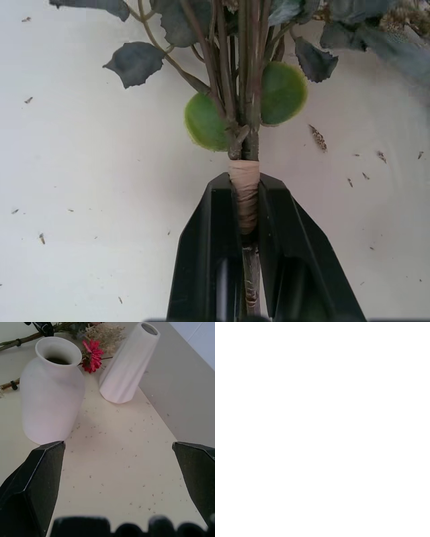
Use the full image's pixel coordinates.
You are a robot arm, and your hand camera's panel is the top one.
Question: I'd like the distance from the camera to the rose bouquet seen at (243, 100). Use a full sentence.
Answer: Looking through the camera, the rose bouquet seen at (243, 100) is about 8.8 centimetres away.

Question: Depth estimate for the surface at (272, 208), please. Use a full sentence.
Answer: The surface at (272, 208) appears at a camera distance of 7.5 centimetres.

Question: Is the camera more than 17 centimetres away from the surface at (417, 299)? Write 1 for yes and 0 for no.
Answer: 0

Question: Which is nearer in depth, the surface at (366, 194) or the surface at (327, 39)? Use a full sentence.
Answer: Between the surface at (366, 194) and the surface at (327, 39), the one closer to the camera is the surface at (327, 39).

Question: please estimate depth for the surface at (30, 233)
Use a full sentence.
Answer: The z-distance from the camera to the surface at (30, 233) is 11.6 centimetres.

